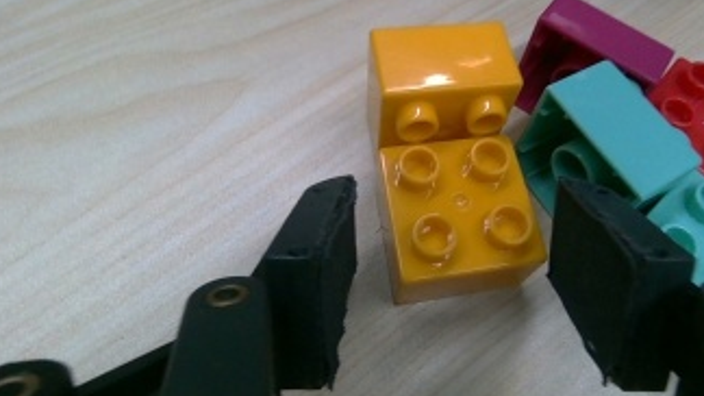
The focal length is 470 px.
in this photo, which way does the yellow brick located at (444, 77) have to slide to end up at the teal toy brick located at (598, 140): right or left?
right
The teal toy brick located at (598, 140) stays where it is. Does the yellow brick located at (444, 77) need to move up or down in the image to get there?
down
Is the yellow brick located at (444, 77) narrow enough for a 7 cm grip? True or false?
true
